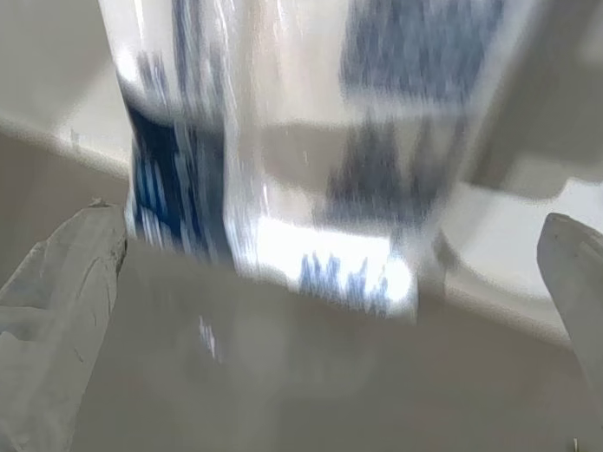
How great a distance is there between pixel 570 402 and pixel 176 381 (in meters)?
0.142

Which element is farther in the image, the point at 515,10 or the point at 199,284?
the point at 199,284

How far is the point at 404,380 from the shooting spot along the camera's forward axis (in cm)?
20.2

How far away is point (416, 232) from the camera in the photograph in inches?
6.62

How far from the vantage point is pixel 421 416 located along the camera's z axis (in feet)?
0.638

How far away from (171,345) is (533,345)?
135mm

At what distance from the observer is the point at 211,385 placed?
0.634 feet

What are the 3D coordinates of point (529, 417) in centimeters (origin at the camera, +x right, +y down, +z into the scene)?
(8.1, 6.8, 19.8)

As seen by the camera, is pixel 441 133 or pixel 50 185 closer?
pixel 441 133

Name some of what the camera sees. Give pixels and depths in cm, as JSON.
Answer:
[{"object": "glossy drawer floor", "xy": [283, 423], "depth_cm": 18.8}]

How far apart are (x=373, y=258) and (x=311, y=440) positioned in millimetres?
65

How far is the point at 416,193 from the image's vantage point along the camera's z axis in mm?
157

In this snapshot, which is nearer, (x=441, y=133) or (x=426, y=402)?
(x=441, y=133)

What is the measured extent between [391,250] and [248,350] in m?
0.067

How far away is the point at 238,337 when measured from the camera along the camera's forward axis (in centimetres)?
20.7

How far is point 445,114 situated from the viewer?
0.456 feet

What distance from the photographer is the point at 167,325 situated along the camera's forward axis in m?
0.206

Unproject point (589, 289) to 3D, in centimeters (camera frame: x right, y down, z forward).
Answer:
(6.0, 1.3, 11.8)
